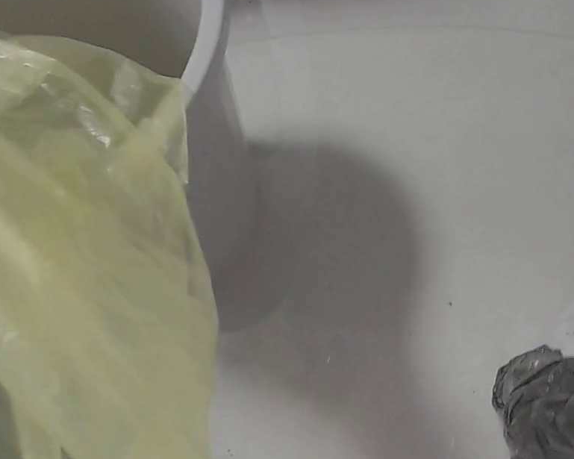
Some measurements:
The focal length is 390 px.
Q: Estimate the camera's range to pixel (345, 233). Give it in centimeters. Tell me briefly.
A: Estimated at 36.9 centimeters.
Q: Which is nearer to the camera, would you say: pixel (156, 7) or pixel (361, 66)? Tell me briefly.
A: Pixel (156, 7) is closer.
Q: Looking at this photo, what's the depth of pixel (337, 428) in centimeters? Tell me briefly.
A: Looks like 31.8 centimeters.
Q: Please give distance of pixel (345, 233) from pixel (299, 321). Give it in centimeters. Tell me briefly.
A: That's roughly 8.9 centimeters.
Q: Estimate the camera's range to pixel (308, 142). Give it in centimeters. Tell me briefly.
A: Close to 39.8 centimeters.
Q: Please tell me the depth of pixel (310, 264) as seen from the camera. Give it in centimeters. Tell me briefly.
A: Roughly 36.3 centimeters.
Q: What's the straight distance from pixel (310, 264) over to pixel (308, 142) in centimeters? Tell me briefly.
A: They're about 12.1 centimeters apart.
